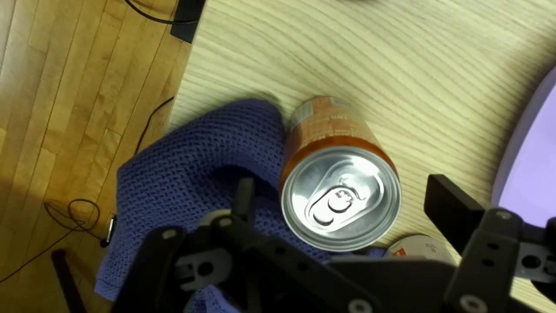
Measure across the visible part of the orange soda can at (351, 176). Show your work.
Physical size ≈ 5.2 cm
Opposite edges: (283, 166), (399, 184)
Apparent size = sqrt((399 - 283)^2 + (184 - 166)^2) = 117 px
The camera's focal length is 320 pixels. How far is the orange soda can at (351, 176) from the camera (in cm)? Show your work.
Distance = focal length * physical size / apparent size = 320 * 5.2 / 117 = 14.2 cm
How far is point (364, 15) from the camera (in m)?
0.208
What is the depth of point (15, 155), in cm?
105.1
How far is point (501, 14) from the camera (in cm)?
20.2
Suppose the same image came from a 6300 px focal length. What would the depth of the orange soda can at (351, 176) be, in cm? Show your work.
Distance = focal length * physical size / apparent size = 6300 * 5.2 / 117 = 280.0 cm
